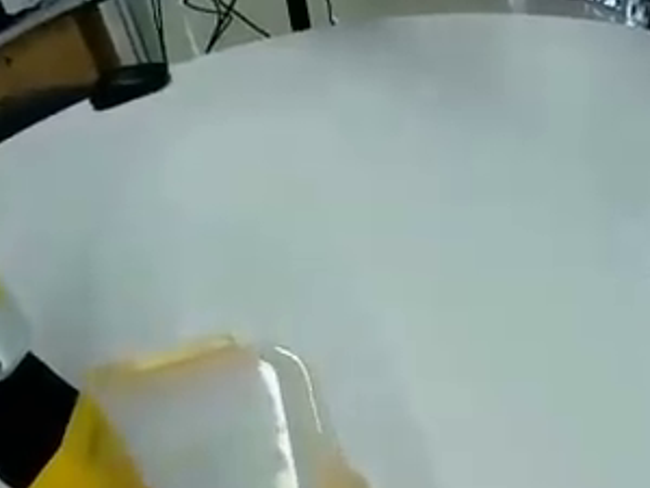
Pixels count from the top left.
Between the spot at (477, 311) and the spot at (471, 471), the one that comes first in depth is the spot at (471, 471).
The camera sees the spot at (408, 367) at a depth of 226 mm.
The spot at (367, 239) appears at a camera distance of 290 mm.
Along the camera's viewing axis, the spot at (161, 92) is 491 mm out.
